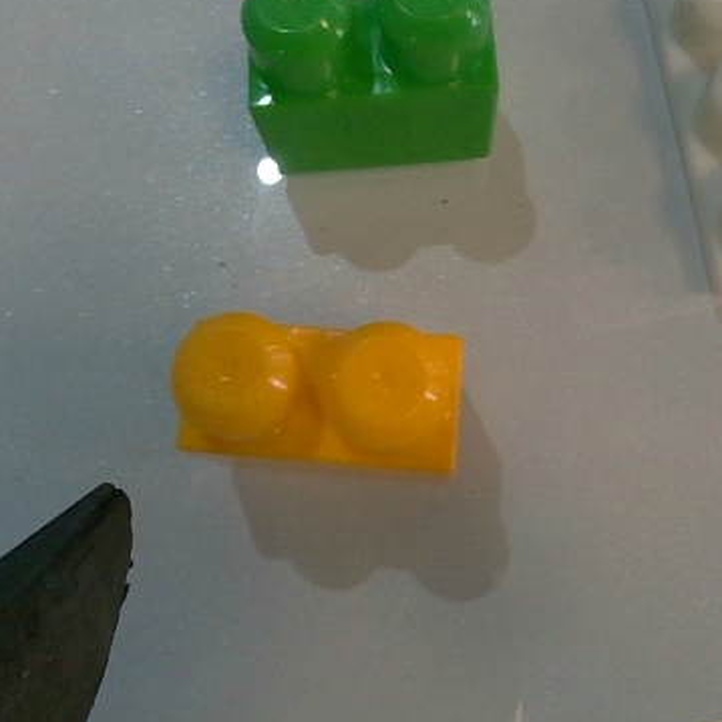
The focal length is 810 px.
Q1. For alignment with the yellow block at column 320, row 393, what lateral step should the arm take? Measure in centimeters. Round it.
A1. Left: 2 centimeters

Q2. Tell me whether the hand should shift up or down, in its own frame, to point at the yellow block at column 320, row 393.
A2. Down

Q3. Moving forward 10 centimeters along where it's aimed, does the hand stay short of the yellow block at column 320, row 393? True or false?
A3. False

